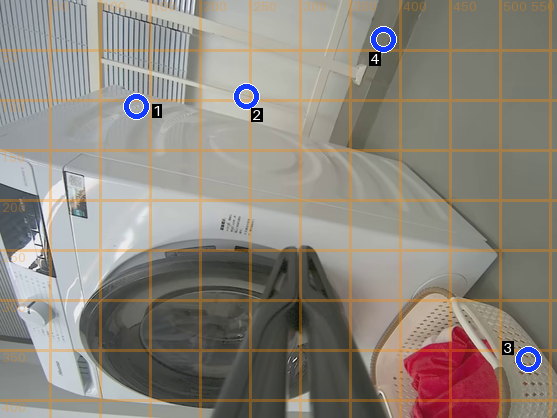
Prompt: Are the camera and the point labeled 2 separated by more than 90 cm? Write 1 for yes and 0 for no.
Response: 1

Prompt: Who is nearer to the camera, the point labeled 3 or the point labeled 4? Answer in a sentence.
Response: I'd say the point labeled 3.

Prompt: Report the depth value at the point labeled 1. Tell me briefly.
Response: Close to 67.6 cm.

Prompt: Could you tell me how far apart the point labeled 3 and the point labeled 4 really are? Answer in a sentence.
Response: The distance is about 113.6 cm.

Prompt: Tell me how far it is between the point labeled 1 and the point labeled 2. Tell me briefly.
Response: Just about 72.8 cm.

